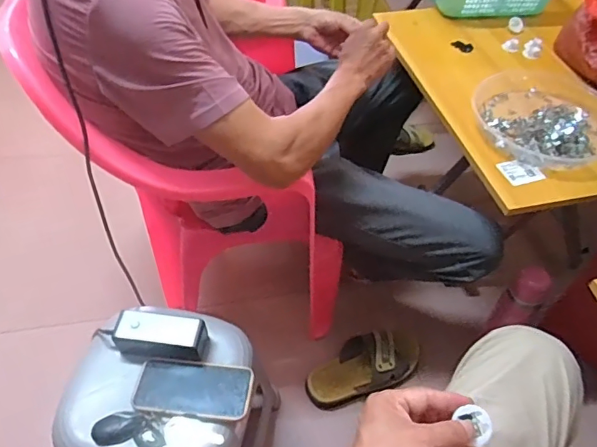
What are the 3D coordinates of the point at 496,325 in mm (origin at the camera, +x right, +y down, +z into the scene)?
(401, 207, 1004)

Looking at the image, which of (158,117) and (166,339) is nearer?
(158,117)

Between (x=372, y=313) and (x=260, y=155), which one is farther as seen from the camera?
(x=372, y=313)

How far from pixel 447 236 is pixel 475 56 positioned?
1.374ft

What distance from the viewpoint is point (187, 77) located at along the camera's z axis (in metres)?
0.622

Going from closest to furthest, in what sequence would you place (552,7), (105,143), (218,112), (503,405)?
1. (503,405)
2. (218,112)
3. (105,143)
4. (552,7)

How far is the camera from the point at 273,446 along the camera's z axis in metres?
0.972

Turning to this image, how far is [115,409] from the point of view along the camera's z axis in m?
0.712

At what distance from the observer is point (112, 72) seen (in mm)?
619

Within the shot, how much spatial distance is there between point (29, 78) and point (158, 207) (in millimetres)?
338

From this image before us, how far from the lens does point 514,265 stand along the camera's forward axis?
4.369 ft

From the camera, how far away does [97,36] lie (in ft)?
1.963

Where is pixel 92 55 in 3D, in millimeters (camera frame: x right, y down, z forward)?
(-255, -209, 613)

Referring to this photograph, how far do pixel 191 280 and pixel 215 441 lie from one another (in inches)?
15.68

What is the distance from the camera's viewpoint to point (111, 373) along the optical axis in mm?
748

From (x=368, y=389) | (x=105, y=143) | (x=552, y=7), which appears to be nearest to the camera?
(x=105, y=143)

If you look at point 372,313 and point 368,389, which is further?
point 372,313

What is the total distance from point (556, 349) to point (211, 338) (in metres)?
0.491

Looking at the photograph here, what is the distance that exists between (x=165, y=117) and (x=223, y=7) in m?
0.464

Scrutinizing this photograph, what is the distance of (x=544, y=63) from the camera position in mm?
1000

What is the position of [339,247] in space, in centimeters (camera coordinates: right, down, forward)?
(7.9, 4.6, 95.2)

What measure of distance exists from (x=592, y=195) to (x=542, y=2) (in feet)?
1.772

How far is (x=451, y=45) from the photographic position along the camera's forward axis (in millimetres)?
1013
